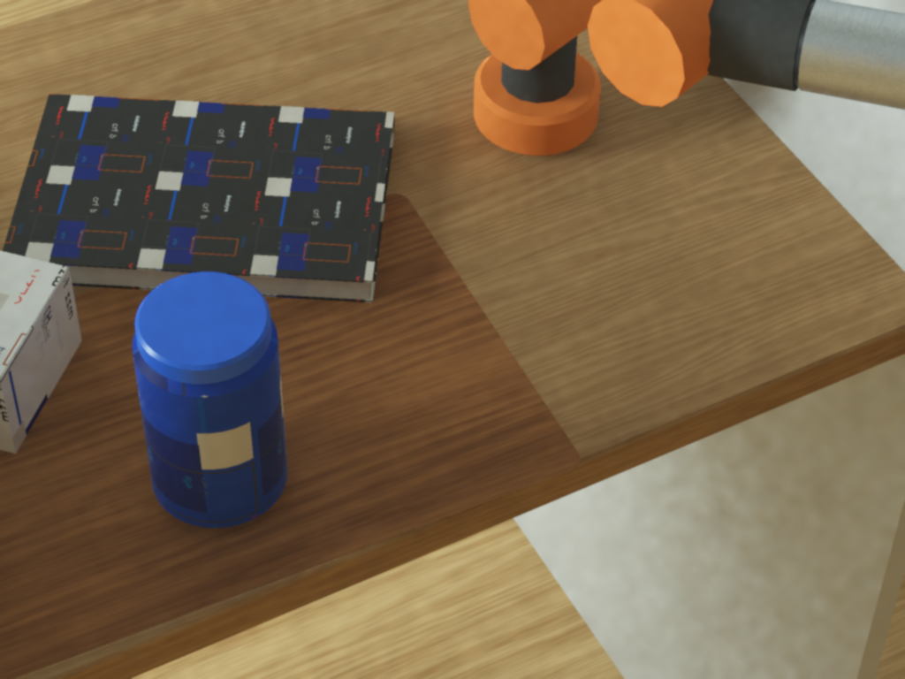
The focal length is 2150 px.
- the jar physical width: 0.08 m
